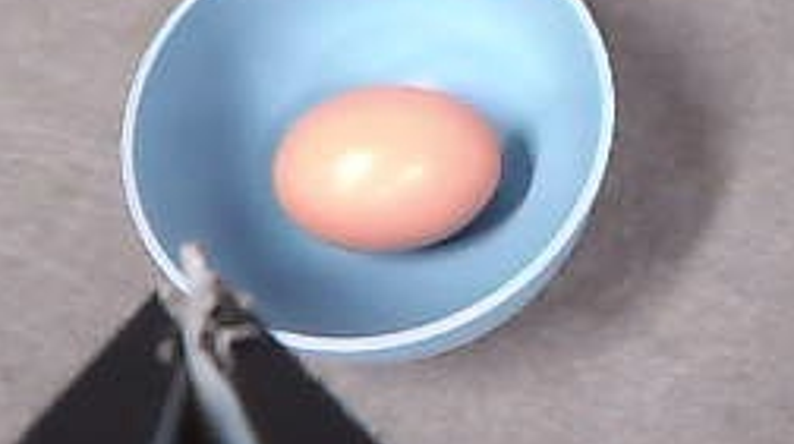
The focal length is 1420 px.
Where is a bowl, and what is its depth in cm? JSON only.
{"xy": [200, 36], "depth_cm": 38.1}
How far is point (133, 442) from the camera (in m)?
0.098
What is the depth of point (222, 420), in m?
0.104
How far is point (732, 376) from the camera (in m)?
0.341
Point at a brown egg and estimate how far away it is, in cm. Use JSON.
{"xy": [389, 171], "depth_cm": 34.6}
